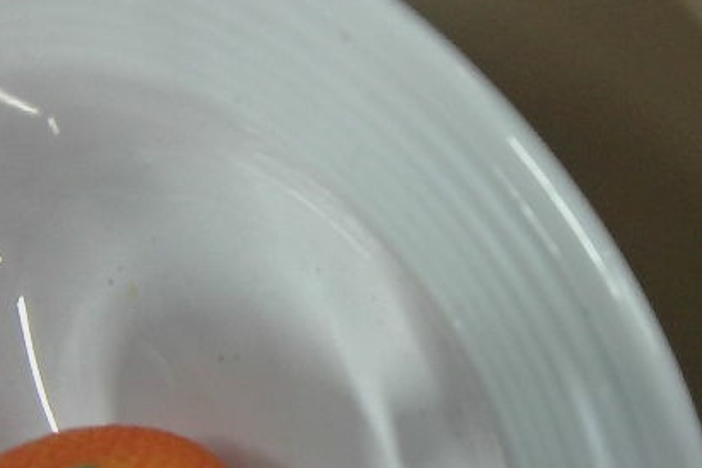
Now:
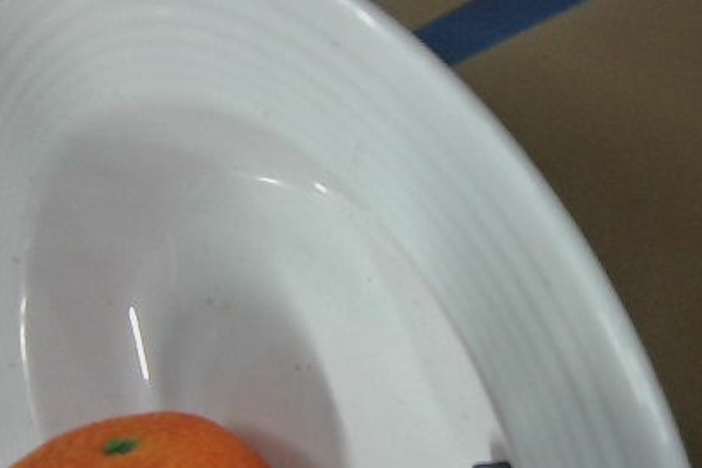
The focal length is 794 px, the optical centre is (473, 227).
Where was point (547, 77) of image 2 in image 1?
[489, 15]
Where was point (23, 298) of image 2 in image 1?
out of view
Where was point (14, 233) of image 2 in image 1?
out of view
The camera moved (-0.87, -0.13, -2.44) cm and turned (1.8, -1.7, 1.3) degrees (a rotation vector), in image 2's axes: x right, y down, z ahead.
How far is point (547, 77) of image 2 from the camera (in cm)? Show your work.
Match in image 1: (489, 15)
Lens distortion: small
Corrected for the turn = (489, 15) rotated by (-1.8, 1.7, -1.3) degrees = (508, 41)
Parallax in x = 508 - 547 = -39 px
Pixels from centre = 508 - 473 = 35 px
Depth = (focal length × move right - pixels from centre × move ahead) / parallax = (794 × (-0.87) - 35 × (-2.44)) / (-39) = (-690.78 - (-85.4)) / (-39) = -605.38 / (-39) = 15.5 cm
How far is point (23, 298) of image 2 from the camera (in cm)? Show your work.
Match in image 1: out of view, so can't triangulate
Depth ≈ 19.5 cm
